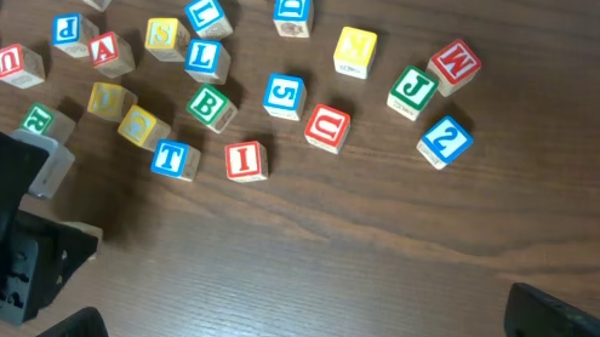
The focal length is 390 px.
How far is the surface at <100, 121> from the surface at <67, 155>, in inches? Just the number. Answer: 4.5
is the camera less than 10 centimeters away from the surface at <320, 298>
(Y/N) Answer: N.
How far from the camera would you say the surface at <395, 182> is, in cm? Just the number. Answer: 34.5
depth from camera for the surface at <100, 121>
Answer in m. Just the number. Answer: 0.396
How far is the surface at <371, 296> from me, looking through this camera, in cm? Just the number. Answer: 33.2
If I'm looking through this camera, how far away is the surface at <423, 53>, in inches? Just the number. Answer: 14.2
